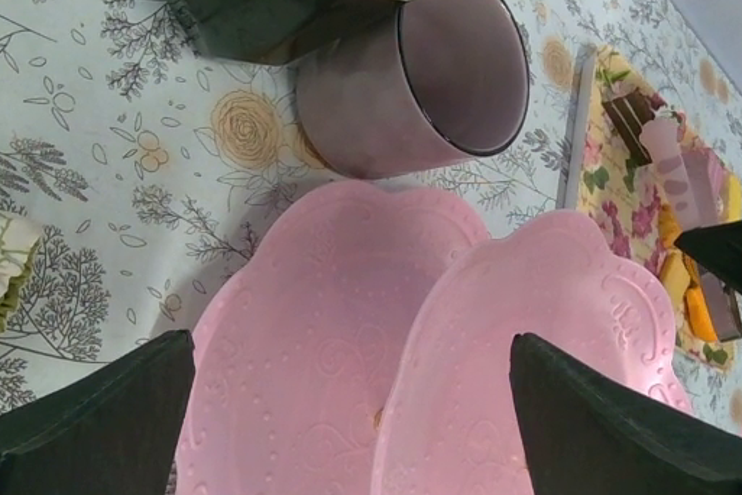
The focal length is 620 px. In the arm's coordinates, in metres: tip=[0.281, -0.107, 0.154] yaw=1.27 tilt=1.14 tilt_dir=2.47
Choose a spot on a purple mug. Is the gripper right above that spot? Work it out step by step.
Purple mug: at (373, 129)
Where the gripper would land: (140, 344)
Error right in the image ~ 0.087 m
Error up in the image ~ 0.101 m
Image right, in the arm's axes = (cos(yaw), sin(yaw)) = (cos(1.27), sin(1.27)) = (0.296, 0.955)
Image up, in the arm's axes = (-sin(yaw), cos(yaw)) = (-0.955, 0.296)
Move = error right * image right + error up * image up = 0.087 * (0.296, 0.955) + 0.101 * (-0.955, 0.296) = (-0.071, 0.113) m
New position = tip + move = (0.281, -0.107) + (-0.071, 0.113) = (0.210, 0.006) m
Length of the move = sqrt((-0.071)**2 + 0.113**2) = 0.133 m
Lined up (within 0.02 m)? 0.133 >= 0.02, so no
